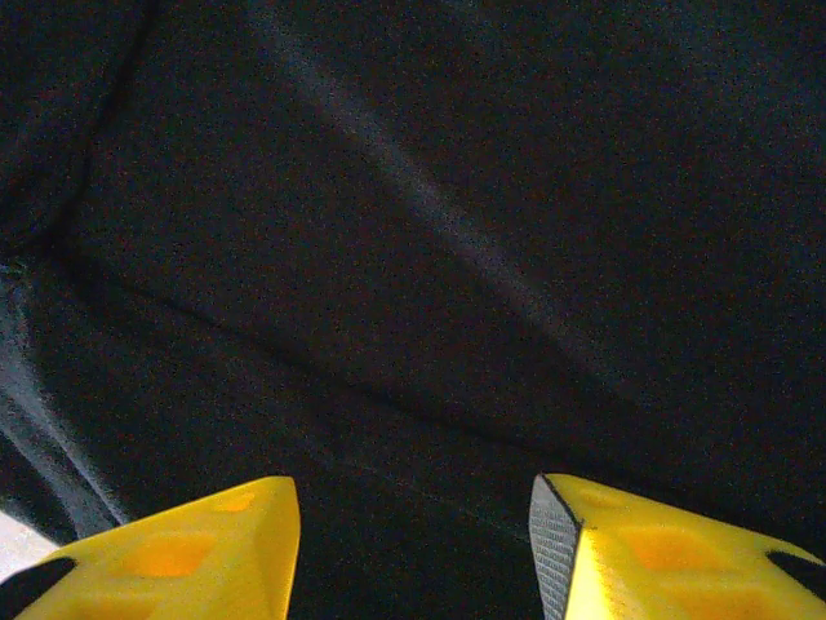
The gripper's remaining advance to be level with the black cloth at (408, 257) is 6.2cm.
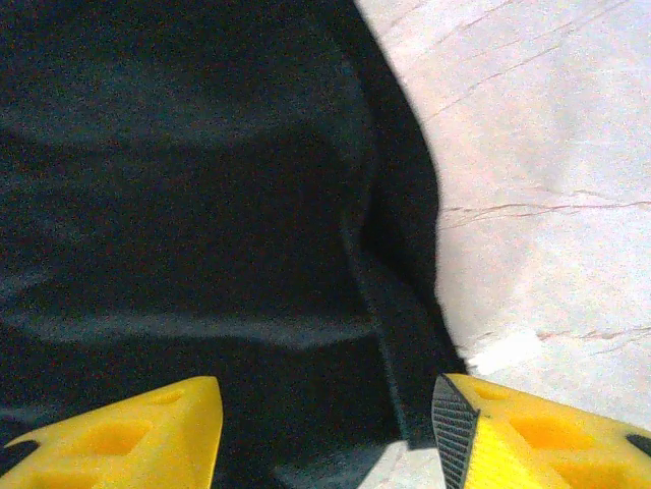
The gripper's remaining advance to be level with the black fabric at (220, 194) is 7.0cm.
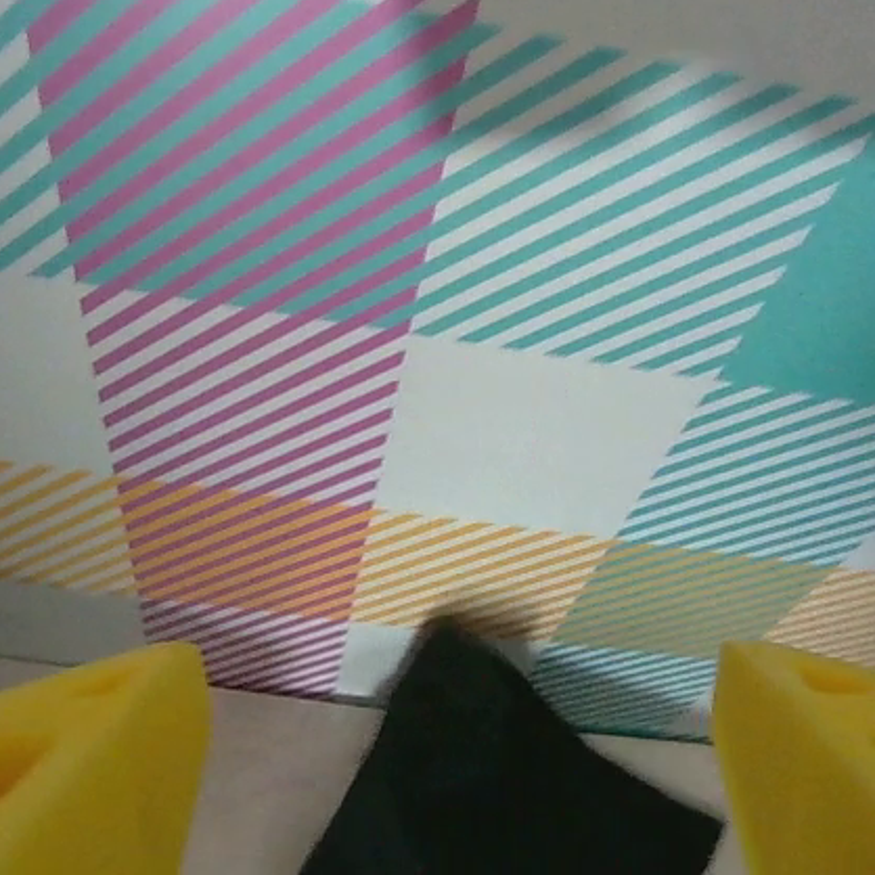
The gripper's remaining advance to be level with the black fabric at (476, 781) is 17.1cm.
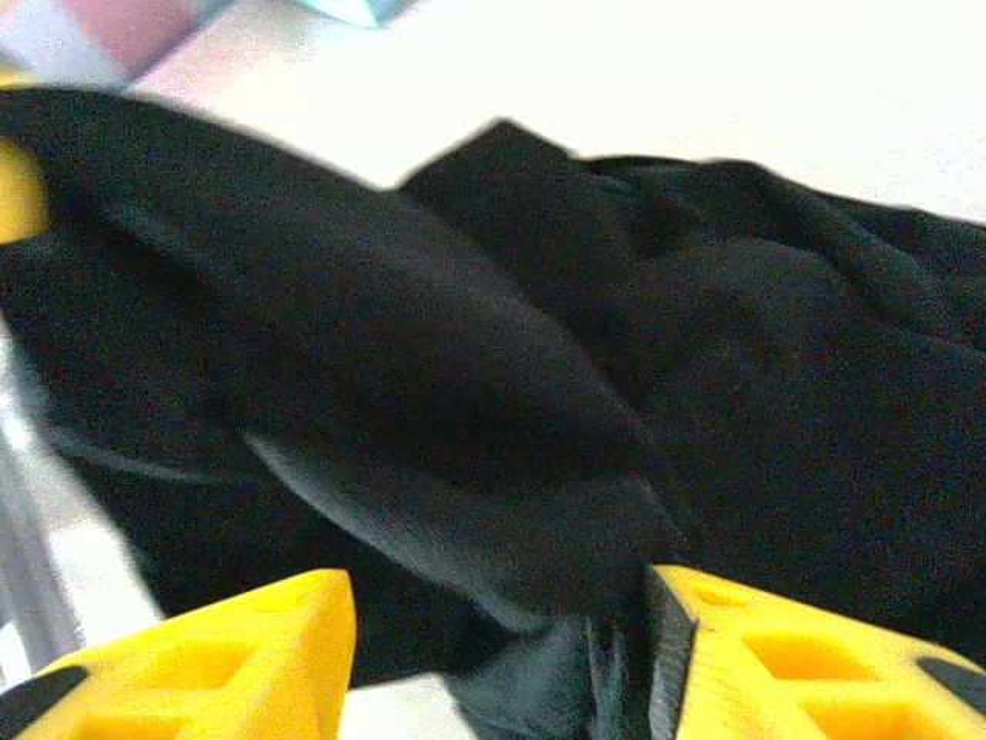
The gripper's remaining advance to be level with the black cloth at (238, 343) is 3.9cm.
